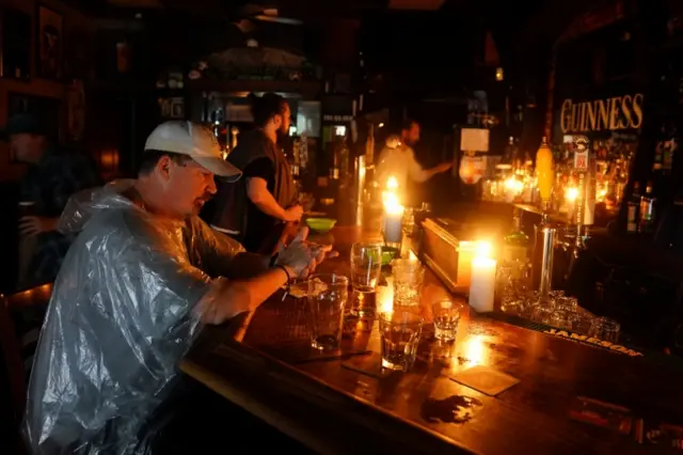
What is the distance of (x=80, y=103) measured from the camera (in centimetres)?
751

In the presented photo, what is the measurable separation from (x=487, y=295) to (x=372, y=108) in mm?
6523

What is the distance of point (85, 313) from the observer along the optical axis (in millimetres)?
1754

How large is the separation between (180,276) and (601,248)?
309cm

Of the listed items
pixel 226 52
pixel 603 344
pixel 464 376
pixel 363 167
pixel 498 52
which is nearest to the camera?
pixel 464 376

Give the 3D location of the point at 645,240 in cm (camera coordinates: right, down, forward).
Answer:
(181, 8, 371)

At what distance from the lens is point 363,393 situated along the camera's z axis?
1.28 meters

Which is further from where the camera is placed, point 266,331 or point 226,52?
point 226,52

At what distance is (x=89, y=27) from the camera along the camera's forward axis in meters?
8.00

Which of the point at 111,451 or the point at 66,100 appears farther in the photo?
the point at 66,100

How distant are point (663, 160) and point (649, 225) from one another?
1.96 ft

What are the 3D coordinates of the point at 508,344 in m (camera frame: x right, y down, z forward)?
(0.44, 0.31, 1.64)

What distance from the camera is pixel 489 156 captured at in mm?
6922

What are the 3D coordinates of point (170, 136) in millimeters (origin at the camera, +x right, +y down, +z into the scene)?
(-519, -277, 1883)

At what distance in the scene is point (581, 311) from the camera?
193cm

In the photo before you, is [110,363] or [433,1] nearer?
[110,363]

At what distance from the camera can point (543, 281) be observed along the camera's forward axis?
206 centimetres

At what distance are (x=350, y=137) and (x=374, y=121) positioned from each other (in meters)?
0.72

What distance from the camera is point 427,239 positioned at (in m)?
2.71

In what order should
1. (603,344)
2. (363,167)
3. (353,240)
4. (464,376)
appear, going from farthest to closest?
(363,167) > (353,240) > (603,344) > (464,376)

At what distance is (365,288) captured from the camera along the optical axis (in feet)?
6.79

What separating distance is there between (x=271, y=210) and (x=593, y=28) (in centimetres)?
333

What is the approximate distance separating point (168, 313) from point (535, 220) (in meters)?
1.86
